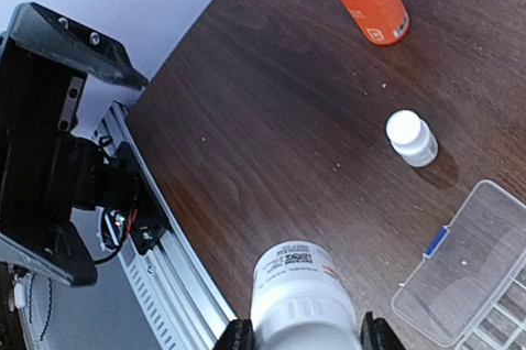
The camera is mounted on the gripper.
**Question:** I need the actual distance from the hinged lid seen at (469, 262) to the white bottle seen at (413, 141), not the on-screen one.
**Answer:** 11.4 cm

**Question:** What's the white bottle seen at (413, 141)'s width?
**Answer:** 3.3 cm

**Question:** Let me know the depth of the hinged lid seen at (469, 262).
**Answer:** 27.6 cm

**Question:** How far back from the lens is the white bottle seen at (413, 141)?
**Answer:** 28.0 cm

